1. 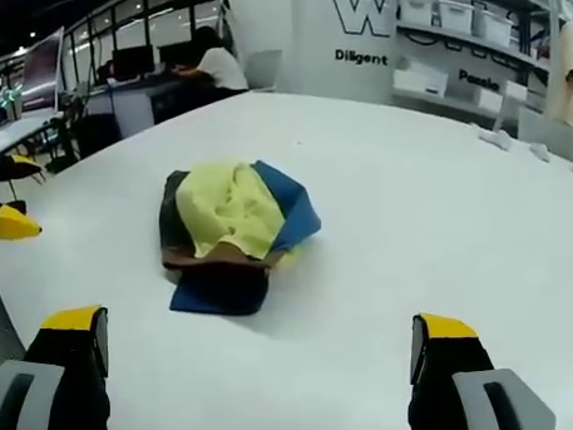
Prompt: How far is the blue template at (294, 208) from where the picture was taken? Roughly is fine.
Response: That's 10 in.

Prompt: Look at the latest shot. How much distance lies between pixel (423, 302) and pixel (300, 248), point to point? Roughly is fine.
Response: They're about 6 in apart.

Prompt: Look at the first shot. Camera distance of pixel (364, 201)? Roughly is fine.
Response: 15 in or so.

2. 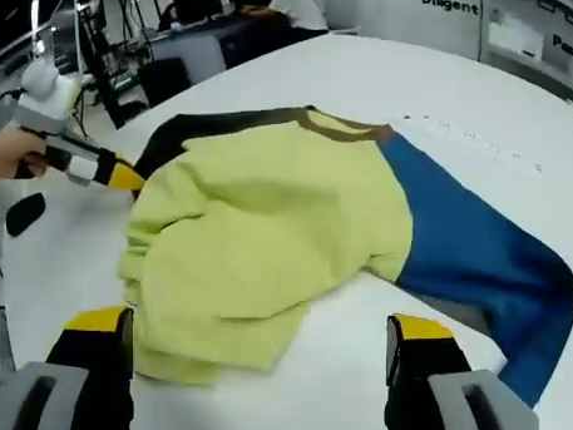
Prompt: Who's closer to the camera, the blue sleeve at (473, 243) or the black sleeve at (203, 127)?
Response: The blue sleeve is closer to the camera.

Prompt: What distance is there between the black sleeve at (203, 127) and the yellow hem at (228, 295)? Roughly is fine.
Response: Somewhere around 11 in.

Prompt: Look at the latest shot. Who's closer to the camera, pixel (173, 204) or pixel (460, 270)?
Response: pixel (460, 270)

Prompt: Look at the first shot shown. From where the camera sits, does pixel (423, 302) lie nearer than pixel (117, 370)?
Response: no

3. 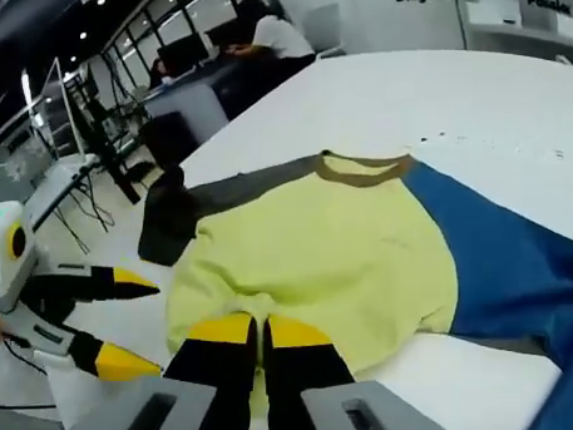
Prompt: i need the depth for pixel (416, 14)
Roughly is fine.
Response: Roughly 63 in.

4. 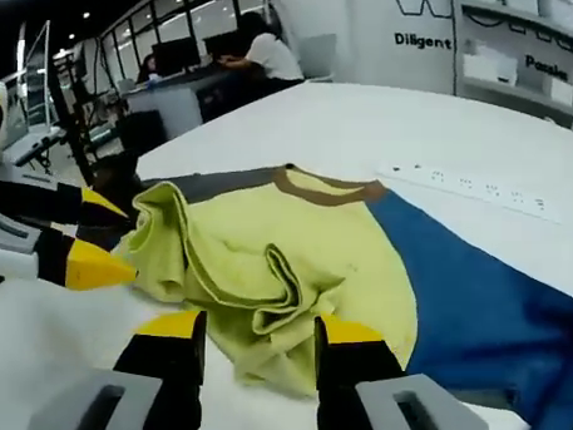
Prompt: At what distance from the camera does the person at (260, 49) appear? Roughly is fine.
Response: The camera is 66 in from the person at (260, 49).

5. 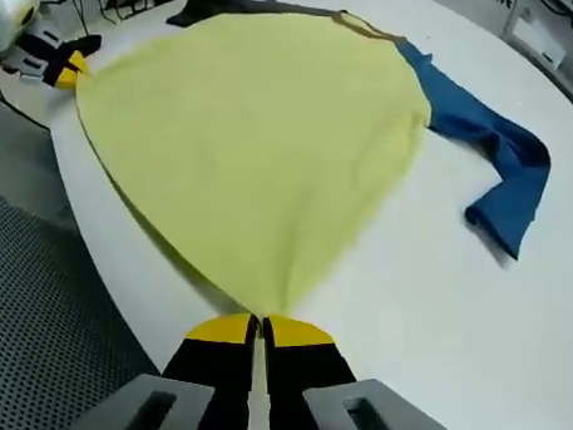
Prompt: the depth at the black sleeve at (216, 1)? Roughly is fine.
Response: Approximately 13 in.

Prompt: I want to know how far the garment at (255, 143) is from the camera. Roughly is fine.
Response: Maybe 8 in.

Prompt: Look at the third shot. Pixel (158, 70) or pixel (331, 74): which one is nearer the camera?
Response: The nearer one is pixel (331, 74).

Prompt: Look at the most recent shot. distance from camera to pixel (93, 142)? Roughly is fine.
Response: Roughly 7 in.

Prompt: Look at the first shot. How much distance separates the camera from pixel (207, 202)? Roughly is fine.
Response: Somewhere near 10 in.

